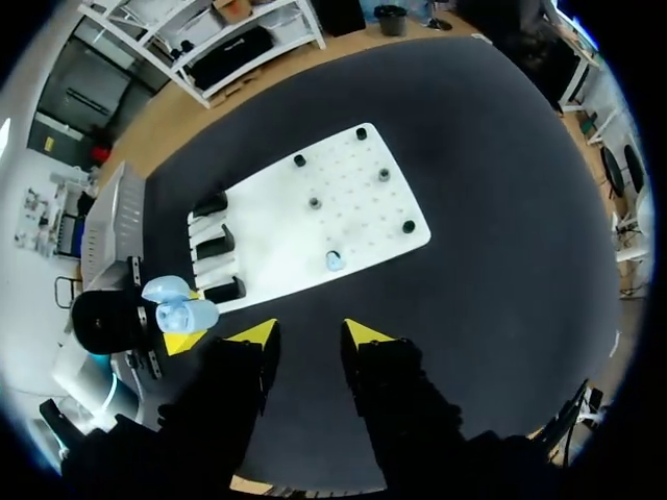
the spot at (178, 193) camera range: 332 mm.
range to the spot at (336, 54): 1236 mm.
the spot at (190, 77) vs the spot at (278, 378) nearer: The spot at (278, 378).
distance camera to the spot at (281, 363): 226 mm.
